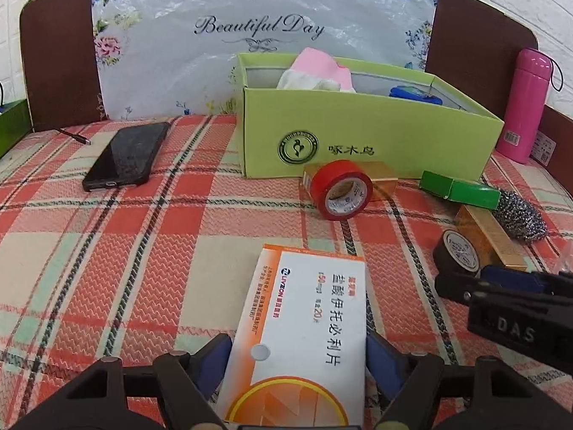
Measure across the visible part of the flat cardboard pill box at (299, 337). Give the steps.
Real size ≈ 5.9 cm
Opposite edges: (236, 333), (366, 342)
Size in the image = √((366 − 236)² + (342 − 333)²) = 130 px
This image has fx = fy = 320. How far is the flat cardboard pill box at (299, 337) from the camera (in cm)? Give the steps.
Depth = focal length × real size / size in the image = 320 × 5.9 / 130 = 14.5 cm
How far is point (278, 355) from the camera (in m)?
0.131
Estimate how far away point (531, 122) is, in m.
0.362
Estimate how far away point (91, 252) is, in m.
0.201
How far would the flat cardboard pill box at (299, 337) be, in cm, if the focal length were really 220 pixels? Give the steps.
Depth = focal length × real size / size in the image = 220 × 5.9 / 130 = 10.0 cm
